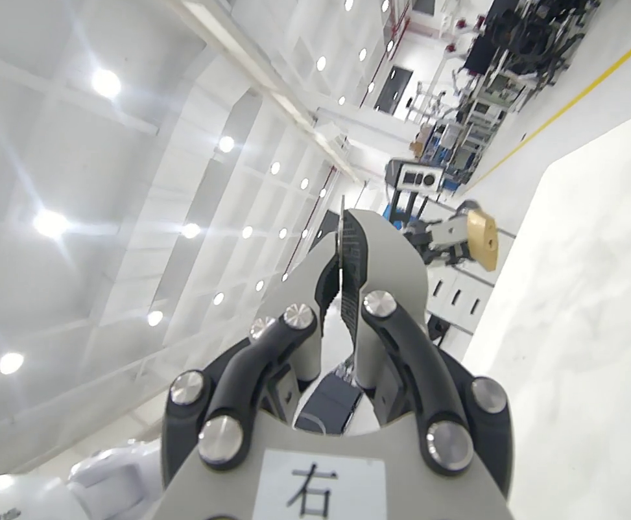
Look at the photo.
> is pixel [419, 8] further away than 220 cm from cam
Answer in JSON.
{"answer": true}
> How far off is pixel [386, 334] from whoever took this picture in cm? Answer in JSON.
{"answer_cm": 8}
> Looking at this photo, what's the depth of pixel [537, 36] in cm? Answer in JSON.
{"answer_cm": 307}
> Which is nearer to the camera, would you say: pixel [570, 227] or pixel [63, 29]? Answer in JSON.
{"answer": "pixel [570, 227]"}
